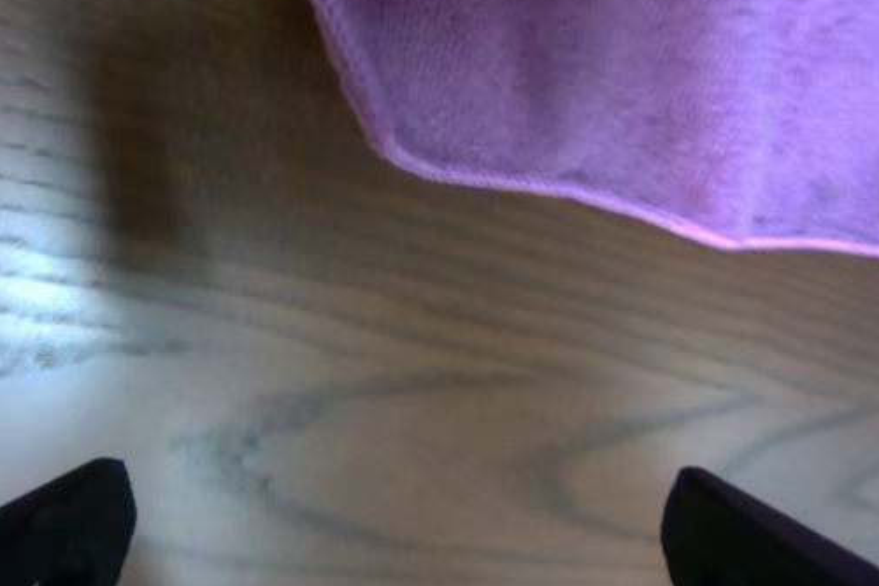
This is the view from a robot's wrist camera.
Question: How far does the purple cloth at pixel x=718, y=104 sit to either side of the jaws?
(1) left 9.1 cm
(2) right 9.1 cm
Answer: (2)

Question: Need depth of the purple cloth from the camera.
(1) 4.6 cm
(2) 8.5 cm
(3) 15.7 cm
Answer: (3)

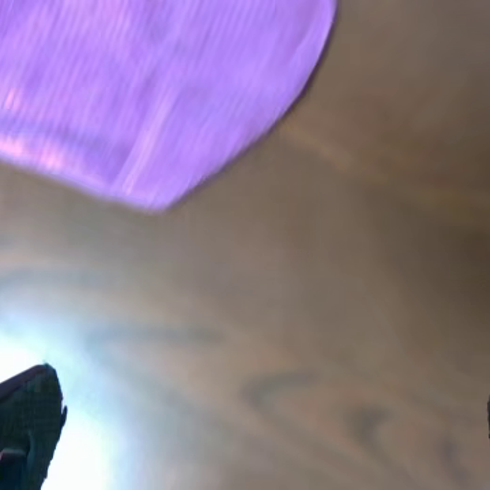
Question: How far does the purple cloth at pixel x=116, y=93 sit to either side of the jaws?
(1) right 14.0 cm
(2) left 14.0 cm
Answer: (2)

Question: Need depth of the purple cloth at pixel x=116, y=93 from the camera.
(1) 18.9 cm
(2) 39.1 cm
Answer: (2)

